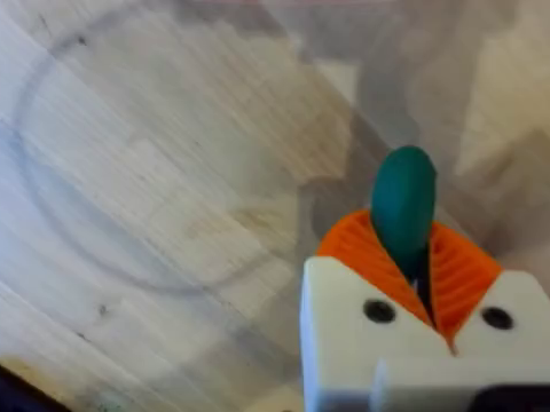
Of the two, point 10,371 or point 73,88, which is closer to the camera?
point 73,88

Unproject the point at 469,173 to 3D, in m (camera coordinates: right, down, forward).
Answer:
(0.108, -0.018, 0.227)

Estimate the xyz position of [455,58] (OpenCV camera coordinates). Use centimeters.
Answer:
(9.0, -7.4, 20.6)

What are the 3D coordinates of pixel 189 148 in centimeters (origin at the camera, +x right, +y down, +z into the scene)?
(-4.7, -3.2, 23.1)

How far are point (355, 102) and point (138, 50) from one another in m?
0.11

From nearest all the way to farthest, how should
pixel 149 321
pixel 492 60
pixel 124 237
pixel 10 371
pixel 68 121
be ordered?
1. pixel 492 60
2. pixel 68 121
3. pixel 124 237
4. pixel 149 321
5. pixel 10 371

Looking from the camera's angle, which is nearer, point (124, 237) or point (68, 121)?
point (68, 121)

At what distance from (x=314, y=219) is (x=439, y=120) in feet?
0.28

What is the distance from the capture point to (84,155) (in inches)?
9.30

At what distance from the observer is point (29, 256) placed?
26.3 cm

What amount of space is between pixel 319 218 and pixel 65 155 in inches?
5.75

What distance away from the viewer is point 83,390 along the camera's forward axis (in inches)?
11.91

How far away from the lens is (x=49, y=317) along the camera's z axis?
28.0 cm

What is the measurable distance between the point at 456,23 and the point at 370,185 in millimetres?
91

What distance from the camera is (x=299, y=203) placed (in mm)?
240

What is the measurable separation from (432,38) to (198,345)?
232 millimetres

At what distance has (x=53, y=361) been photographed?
0.29m

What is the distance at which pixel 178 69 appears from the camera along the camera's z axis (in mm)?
216

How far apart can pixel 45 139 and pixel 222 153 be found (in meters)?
0.10

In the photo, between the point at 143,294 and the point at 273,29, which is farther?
the point at 143,294

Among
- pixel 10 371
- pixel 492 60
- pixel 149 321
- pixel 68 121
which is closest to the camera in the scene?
pixel 492 60

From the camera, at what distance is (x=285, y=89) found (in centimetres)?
21.6

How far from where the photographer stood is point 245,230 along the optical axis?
0.814ft
